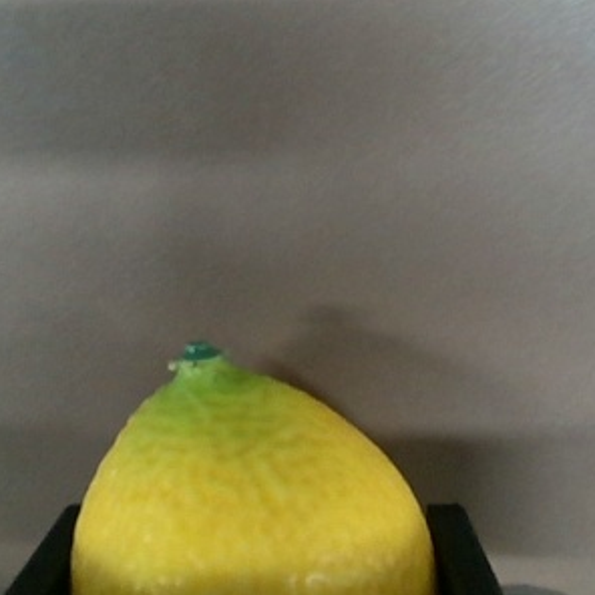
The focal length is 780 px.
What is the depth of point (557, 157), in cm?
13.8
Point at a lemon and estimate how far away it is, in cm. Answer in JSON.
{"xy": [254, 557], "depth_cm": 11.2}
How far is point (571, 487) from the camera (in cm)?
15.5
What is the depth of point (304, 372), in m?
0.154
